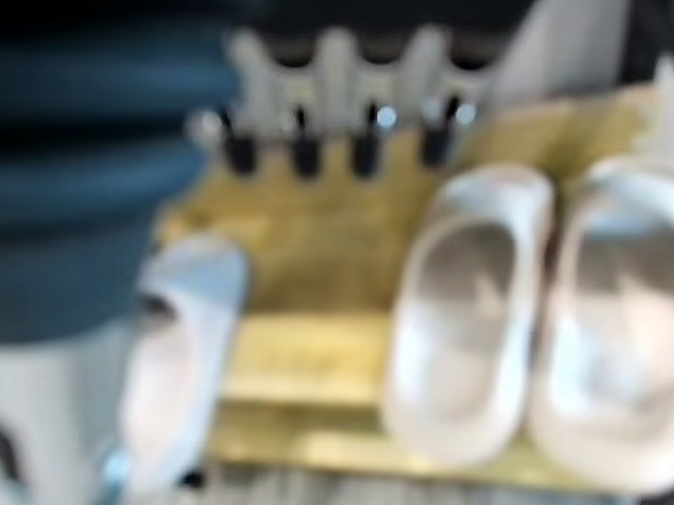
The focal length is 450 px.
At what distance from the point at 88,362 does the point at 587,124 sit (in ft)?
1.356

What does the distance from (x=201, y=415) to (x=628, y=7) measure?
17.67 inches

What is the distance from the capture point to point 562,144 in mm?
402

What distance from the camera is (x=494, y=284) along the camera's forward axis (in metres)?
0.330

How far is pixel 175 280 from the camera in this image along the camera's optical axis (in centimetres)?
38.1

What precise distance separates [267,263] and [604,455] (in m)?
0.327

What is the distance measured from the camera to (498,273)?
333 mm

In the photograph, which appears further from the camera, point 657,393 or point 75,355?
point 657,393

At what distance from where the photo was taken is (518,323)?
29.5cm

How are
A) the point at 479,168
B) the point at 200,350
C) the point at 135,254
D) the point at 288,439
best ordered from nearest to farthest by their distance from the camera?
the point at 135,254 → the point at 200,350 → the point at 479,168 → the point at 288,439

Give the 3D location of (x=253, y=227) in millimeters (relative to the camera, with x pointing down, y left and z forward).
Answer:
(-29, 97, 520)

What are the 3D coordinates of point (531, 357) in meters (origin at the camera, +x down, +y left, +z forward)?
(0.068, -0.126, 0.298)

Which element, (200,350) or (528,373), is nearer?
(528,373)

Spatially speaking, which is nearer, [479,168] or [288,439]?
[479,168]

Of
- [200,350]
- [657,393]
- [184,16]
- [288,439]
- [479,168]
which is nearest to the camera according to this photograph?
[184,16]

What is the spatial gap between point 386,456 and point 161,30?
48.9 cm

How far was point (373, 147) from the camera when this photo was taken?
0.149 meters

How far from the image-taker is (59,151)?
6.3 centimetres

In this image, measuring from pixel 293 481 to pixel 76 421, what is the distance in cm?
55.7

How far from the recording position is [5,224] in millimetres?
67

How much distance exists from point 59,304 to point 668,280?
1.134 feet

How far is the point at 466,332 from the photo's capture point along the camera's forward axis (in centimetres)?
31.7

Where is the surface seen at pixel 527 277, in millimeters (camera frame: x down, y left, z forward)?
(17, -126, 304)
